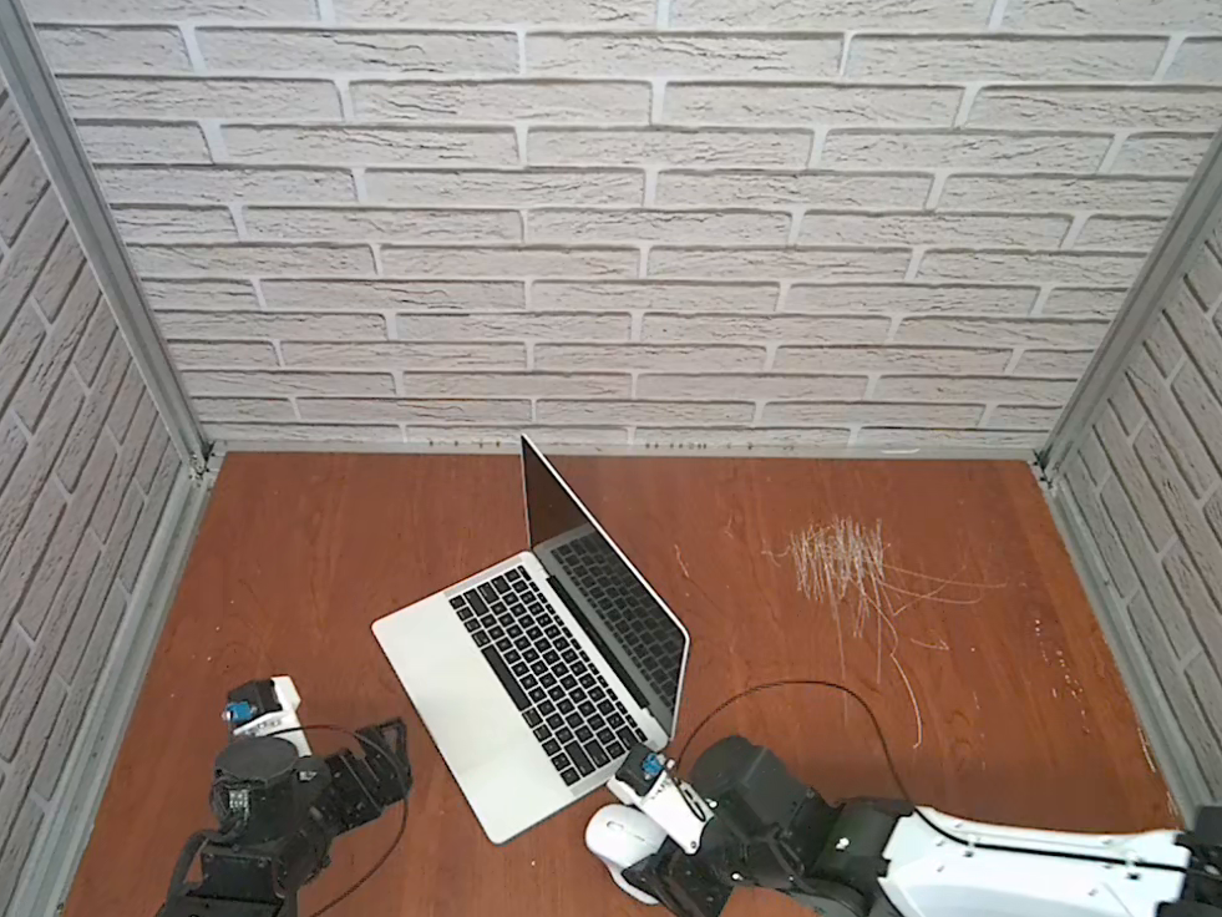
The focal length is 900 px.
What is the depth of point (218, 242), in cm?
102.8
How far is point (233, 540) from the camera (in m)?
1.136
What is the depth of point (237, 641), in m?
1.042
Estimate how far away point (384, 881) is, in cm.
87.3
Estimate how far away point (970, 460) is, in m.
1.242
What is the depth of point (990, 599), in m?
1.085
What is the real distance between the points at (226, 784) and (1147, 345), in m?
1.112
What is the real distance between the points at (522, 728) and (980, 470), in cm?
72.5
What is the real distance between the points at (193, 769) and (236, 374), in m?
0.514
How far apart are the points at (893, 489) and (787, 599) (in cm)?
25.3
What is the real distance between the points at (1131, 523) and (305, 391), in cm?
106.2
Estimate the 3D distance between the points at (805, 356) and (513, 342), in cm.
37.3
